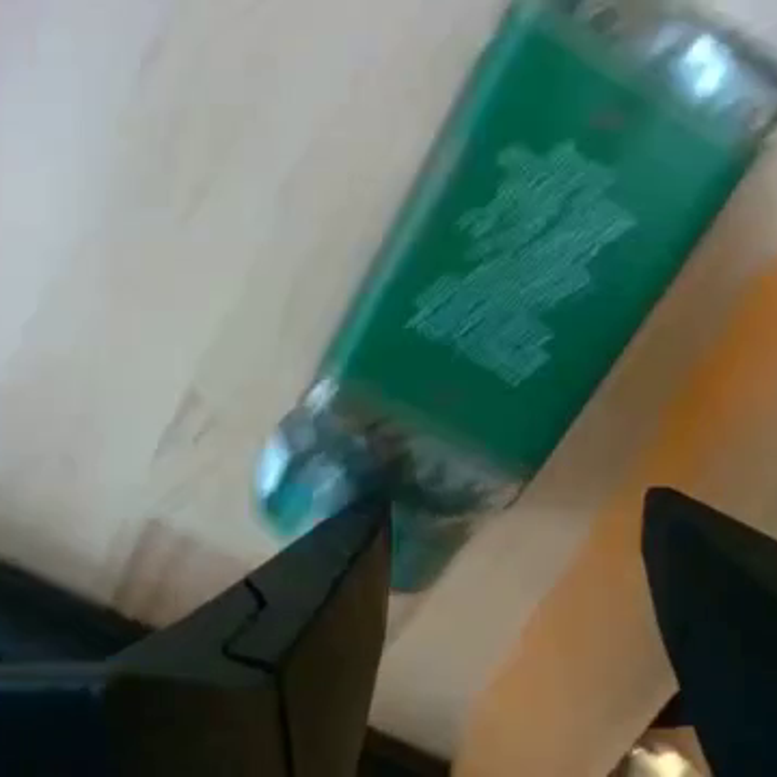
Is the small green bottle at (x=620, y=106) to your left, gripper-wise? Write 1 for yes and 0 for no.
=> 0
